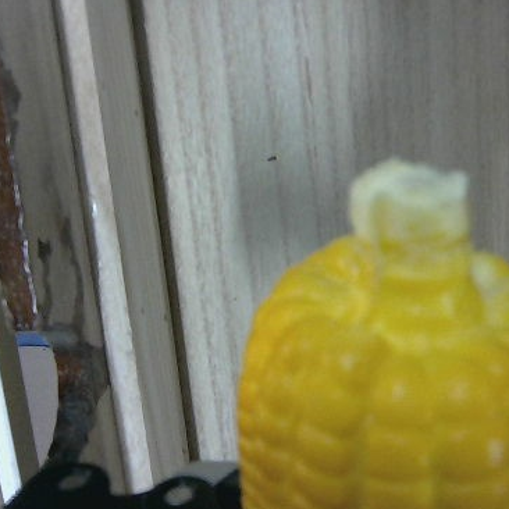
How far would my fingertips travel in a straight line to get to the corn?
Answer:
Around 58 millimetres to the corn.
